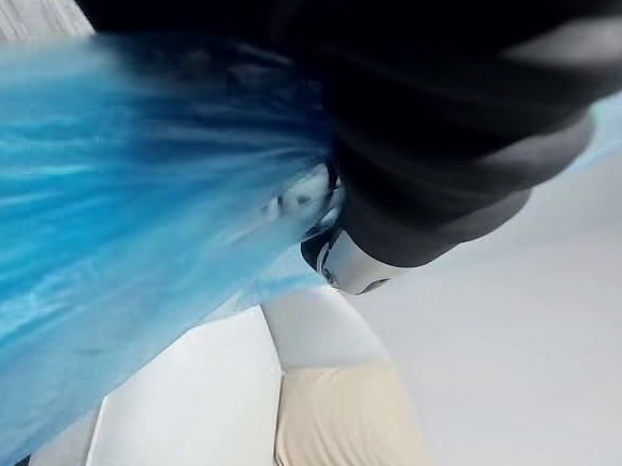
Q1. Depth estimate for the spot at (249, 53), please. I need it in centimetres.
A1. Approximately 8.7 centimetres.

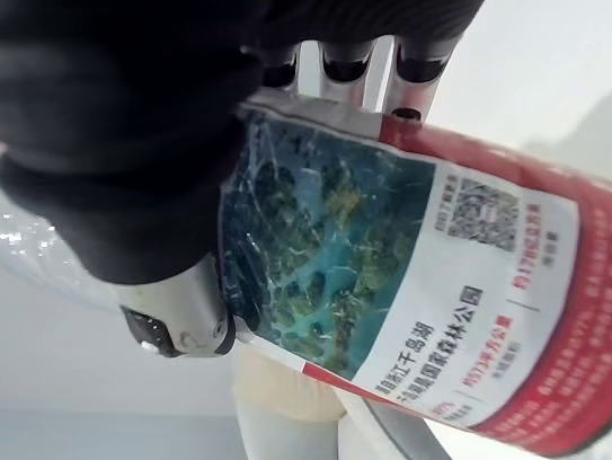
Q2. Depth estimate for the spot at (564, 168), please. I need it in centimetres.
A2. Approximately 8.6 centimetres.

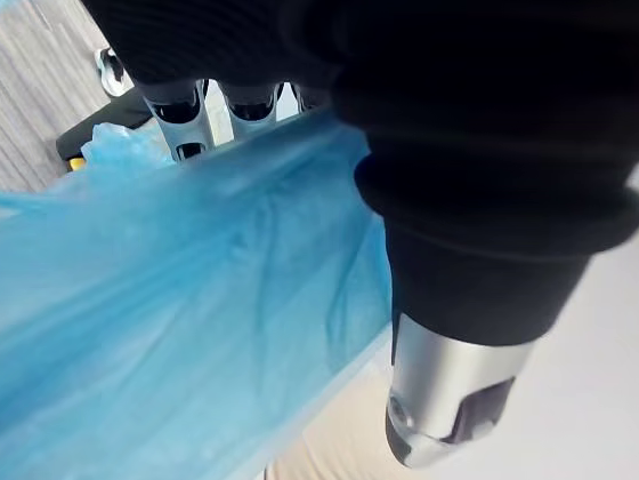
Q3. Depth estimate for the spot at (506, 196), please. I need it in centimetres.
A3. Approximately 5.2 centimetres.

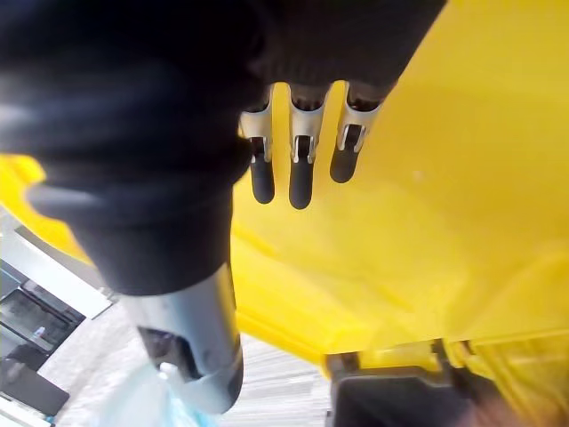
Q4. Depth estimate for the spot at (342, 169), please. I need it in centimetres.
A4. Approximately 13.7 centimetres.

